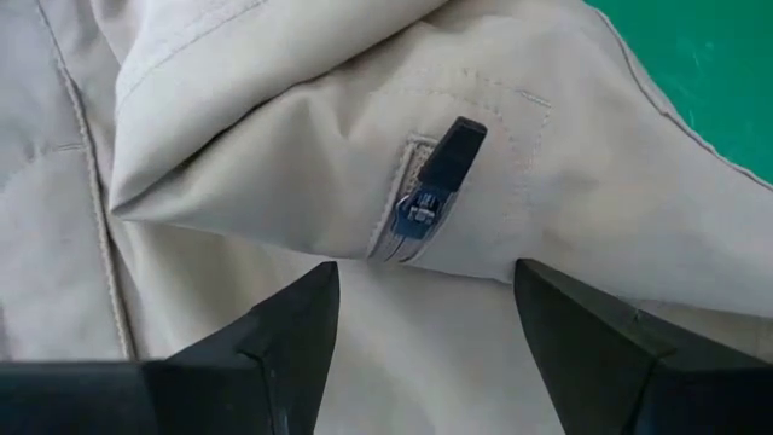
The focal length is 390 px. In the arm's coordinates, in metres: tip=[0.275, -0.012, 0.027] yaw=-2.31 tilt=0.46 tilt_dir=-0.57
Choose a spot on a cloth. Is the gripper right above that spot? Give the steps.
Cloth: pixel (213, 120)
Where the gripper would land: (423, 280)
Error right in the picture: about -0.050 m
Error up in the picture: about 0.040 m
Picture right, in the arm's axes = (cos(yaw), sin(yaw)) = (cos(-2.31), sin(-2.31)) = (-0.674, -0.739)
Picture up, in the arm's axes = (-sin(yaw), cos(yaw)) = (0.739, -0.674)
Move = error right * picture right + error up * picture up = -0.050 * (-0.674, -0.739) + 0.040 * (0.739, -0.674) = (0.063, 0.010) m
Target = tip + move = (0.275, -0.012) + (0.063, 0.010) = (0.338, -0.002) m
Length of the move = sqrt(0.063^2 + 0.010^2) = 0.064 m
Lined up (within 0.02 m)? 0.064 >= 0.02, so no
